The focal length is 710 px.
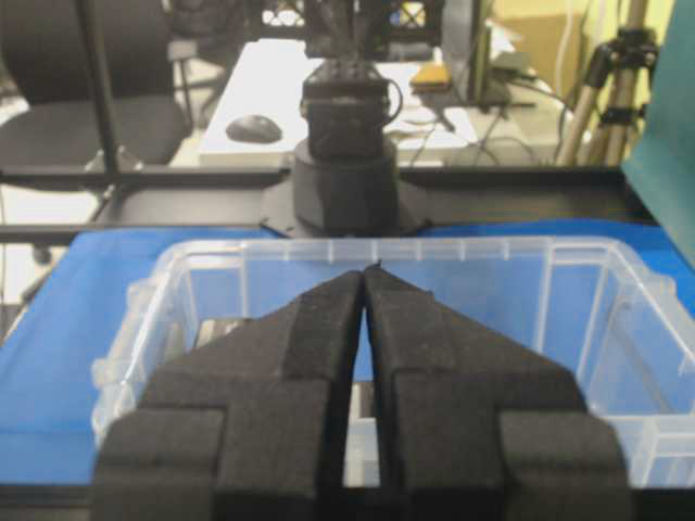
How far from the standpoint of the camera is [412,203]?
84.3 cm

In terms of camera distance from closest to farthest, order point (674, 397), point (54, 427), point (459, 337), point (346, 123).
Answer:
point (459, 337) < point (674, 397) < point (54, 427) < point (346, 123)

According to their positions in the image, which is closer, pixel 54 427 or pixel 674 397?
pixel 674 397

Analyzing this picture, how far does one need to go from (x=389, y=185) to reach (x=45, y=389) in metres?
0.408

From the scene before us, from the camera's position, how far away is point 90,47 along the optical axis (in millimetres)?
877

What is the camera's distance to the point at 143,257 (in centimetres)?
77.1

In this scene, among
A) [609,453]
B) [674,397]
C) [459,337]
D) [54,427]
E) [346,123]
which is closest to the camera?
[609,453]

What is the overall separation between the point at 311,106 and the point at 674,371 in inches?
18.35

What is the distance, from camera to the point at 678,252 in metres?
0.766

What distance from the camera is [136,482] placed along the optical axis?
8.0 cm

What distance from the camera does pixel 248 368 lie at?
95 millimetres

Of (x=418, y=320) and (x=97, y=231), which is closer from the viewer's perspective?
(x=418, y=320)

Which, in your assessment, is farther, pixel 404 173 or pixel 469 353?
pixel 404 173

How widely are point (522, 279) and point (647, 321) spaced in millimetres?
95

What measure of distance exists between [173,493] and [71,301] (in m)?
0.663

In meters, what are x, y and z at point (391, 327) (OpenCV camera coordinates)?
(0.008, 0.009, 0.113)

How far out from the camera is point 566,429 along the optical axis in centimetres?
8.0

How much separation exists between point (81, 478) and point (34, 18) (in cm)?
182.8

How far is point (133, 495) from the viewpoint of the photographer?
80mm

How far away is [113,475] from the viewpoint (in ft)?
0.254

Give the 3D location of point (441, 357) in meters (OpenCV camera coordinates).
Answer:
(0.014, 0.012, 0.098)

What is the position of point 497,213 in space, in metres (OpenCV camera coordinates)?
(0.188, -0.070, 0.860)

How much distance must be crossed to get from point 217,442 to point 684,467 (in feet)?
1.069
